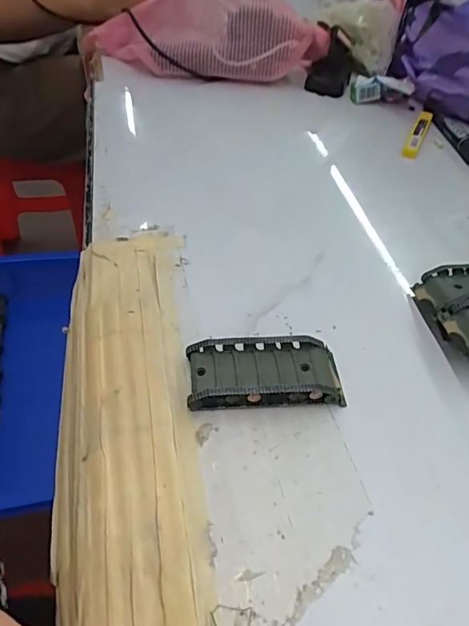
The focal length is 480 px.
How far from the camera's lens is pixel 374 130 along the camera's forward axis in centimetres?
65.0

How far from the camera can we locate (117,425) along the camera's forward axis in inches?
10.74

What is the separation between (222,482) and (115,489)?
5.7cm

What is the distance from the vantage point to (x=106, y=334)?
1.047ft

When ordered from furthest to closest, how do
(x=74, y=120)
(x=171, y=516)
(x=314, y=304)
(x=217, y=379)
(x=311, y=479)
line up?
(x=74, y=120)
(x=314, y=304)
(x=217, y=379)
(x=311, y=479)
(x=171, y=516)

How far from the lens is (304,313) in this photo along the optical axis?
0.355 meters

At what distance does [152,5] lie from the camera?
0.608 meters

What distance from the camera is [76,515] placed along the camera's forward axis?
0.801ft

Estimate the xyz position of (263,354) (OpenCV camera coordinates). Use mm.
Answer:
(19, 27, 310)

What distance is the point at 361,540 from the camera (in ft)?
0.818

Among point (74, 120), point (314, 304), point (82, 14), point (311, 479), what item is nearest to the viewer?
point (311, 479)

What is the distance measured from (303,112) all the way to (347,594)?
59.3cm

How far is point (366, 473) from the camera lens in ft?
0.899

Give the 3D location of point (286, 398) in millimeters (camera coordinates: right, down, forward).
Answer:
(32, 52, 293)

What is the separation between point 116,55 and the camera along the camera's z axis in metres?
0.646

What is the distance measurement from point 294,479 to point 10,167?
97.9 cm

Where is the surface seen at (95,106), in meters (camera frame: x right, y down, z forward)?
(-0.157, -0.234, 0.541)

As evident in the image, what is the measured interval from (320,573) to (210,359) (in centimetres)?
13.5

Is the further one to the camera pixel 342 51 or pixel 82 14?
pixel 82 14

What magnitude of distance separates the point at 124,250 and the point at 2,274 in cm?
40.7

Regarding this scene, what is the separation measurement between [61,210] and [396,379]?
1.375 m

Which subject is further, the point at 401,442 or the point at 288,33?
the point at 288,33

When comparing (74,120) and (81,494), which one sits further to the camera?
(74,120)
